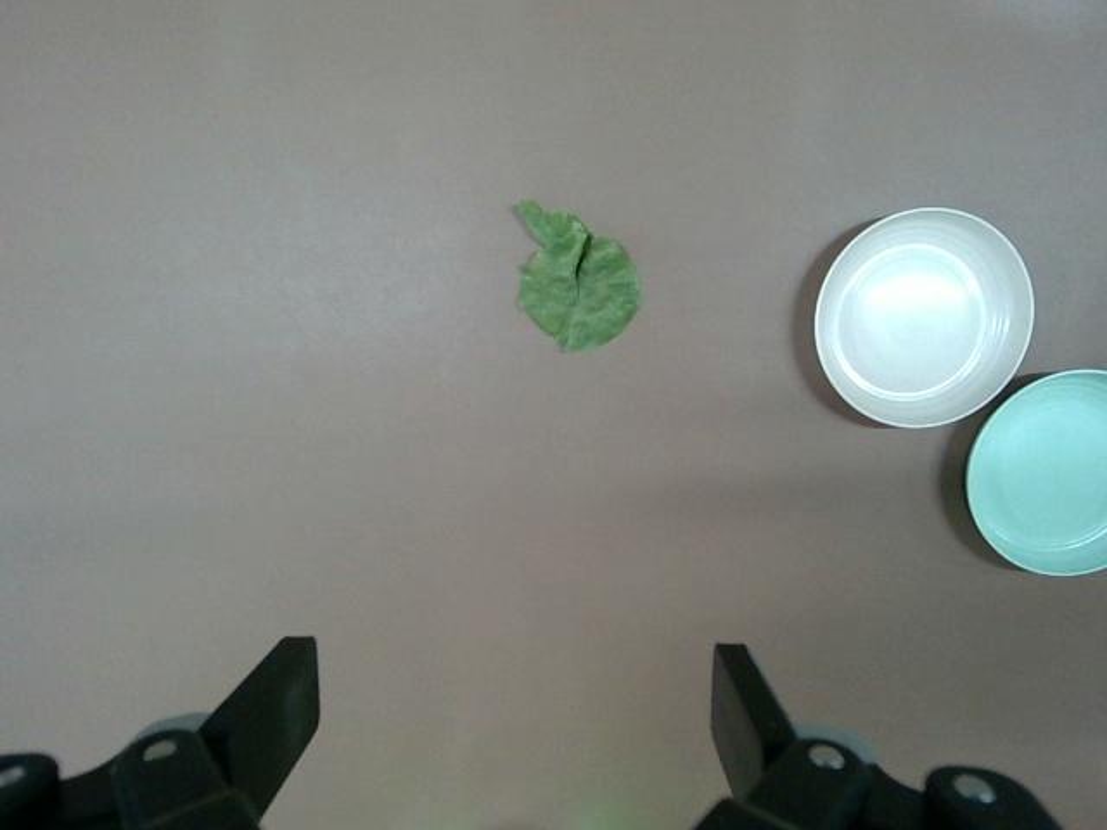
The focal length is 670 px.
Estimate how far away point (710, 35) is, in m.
0.595
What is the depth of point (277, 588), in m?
0.674
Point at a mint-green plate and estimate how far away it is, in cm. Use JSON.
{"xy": [1045, 471], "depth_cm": 64.0}
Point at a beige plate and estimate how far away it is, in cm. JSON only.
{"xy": [924, 317], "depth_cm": 61.9}
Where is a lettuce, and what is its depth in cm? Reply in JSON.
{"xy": [578, 286], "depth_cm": 62.4}
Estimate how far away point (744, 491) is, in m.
0.655
